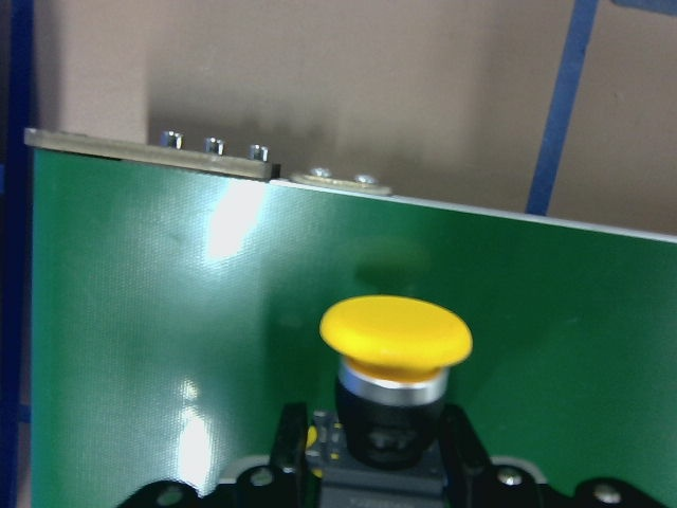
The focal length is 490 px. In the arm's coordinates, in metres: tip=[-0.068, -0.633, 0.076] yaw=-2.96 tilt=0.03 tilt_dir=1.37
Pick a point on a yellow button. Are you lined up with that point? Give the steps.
Yellow button: pixel (394, 338)
Spot straight below the gripper: (379, 432)
Error right in the image ≈ 0.002 m
Error up in the image ≈ 0.041 m
Image right, in the arm's axes = (cos(yaw), sin(yaw)) = (cos(-2.96), sin(-2.96)) = (-0.984, -0.181)
Image up, in the arm's axes = (-sin(yaw), cos(yaw)) = (0.181, -0.984)
Move = error right * image right + error up * image up = 0.002 * (-0.984, -0.181) + 0.041 * (0.181, -0.984) = (0.005, -0.041) m
Target = tip + move = (-0.068, -0.633) + (0.005, -0.041) = (-0.063, -0.674) m
Length of the move = sqrt(0.005^2 + (-0.041)^2) = 0.041 m
Lined up (within 0.02 m)? 0.041 >= 0.02, so no
